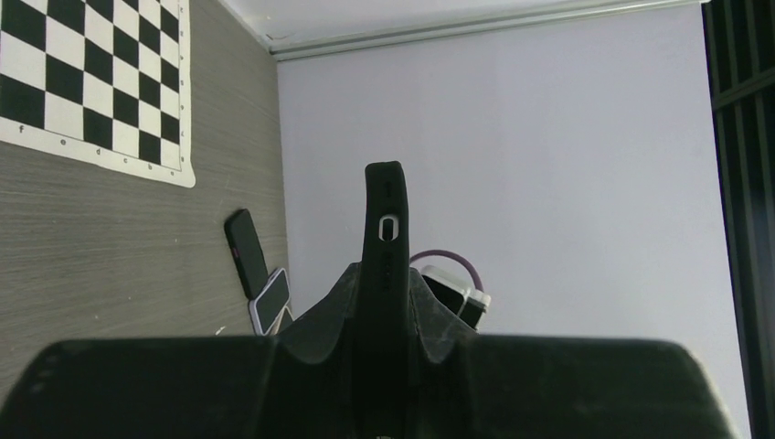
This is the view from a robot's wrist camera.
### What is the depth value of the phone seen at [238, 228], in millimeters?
662 mm

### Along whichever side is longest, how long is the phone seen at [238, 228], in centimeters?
15.4 cm

